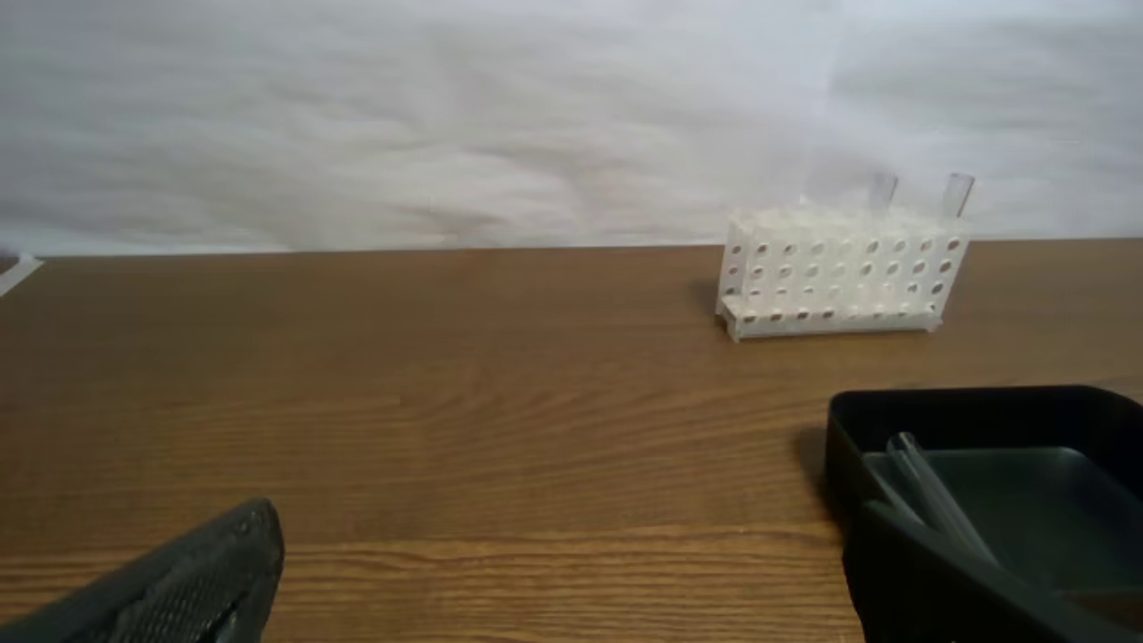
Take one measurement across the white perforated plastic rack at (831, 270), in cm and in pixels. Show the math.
Actual span ≈ 18.2 cm
Edge pixels: (723, 263), (965, 250)
Span in the image = √((965 − 723)² + (263 − 250)²) = 242 px
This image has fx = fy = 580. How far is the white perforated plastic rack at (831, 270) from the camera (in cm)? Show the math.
Depth = focal length × actual span / span in the image = 580 × 18.2 / 242 = 43.6 cm
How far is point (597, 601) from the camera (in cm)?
27.4
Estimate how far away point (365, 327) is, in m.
0.491
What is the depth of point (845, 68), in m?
0.555
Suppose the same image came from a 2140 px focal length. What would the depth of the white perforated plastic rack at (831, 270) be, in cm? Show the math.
Depth = focal length × actual span / span in the image = 2140 × 18.2 / 242 = 160.9 cm
